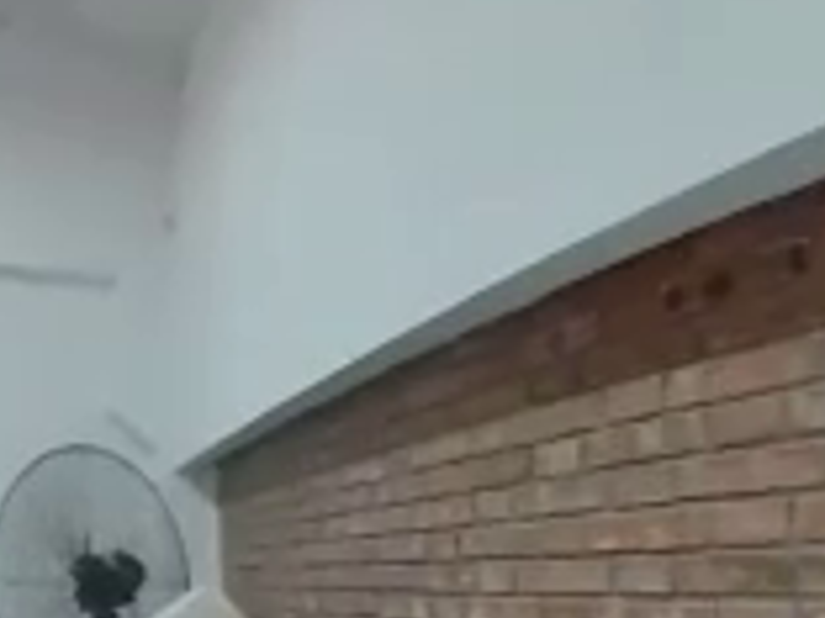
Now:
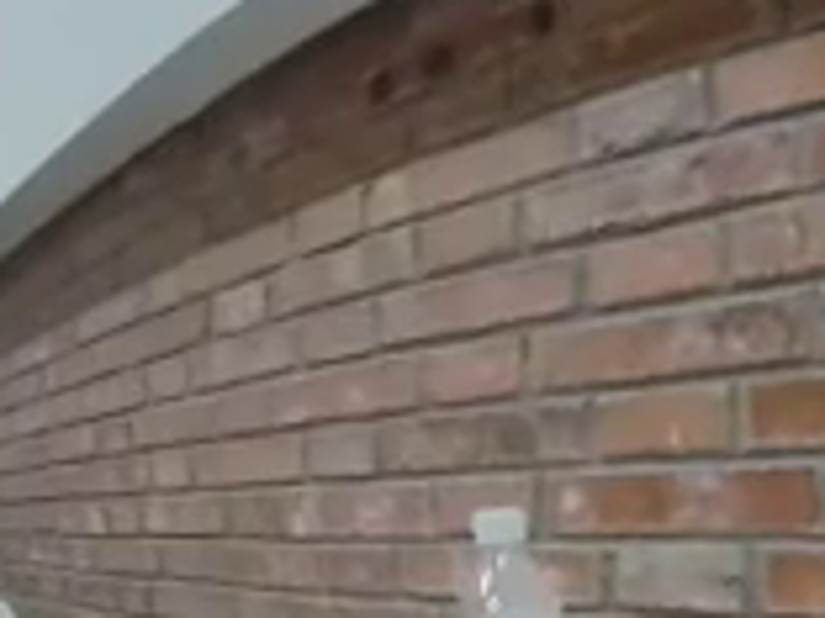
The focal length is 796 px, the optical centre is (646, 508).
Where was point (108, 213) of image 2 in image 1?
[438, 370]
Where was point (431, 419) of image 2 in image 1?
[715, 556]
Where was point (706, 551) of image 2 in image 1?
out of view
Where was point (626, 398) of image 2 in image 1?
out of view
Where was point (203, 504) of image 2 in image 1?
[522, 606]
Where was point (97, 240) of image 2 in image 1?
[428, 390]
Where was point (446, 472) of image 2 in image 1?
[726, 596]
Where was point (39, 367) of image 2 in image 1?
[370, 484]
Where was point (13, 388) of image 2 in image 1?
[343, 498]
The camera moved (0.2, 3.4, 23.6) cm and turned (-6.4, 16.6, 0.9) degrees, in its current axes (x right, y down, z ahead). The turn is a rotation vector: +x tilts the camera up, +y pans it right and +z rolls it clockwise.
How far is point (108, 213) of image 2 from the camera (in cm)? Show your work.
Match in image 1: (438, 370)
Lens distortion: too large to triangulate
Estimated depth ≈ 101.3 cm
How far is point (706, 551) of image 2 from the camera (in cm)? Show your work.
Match in image 1: out of view, so can't triangulate
Estimated depth ≈ 58.2 cm
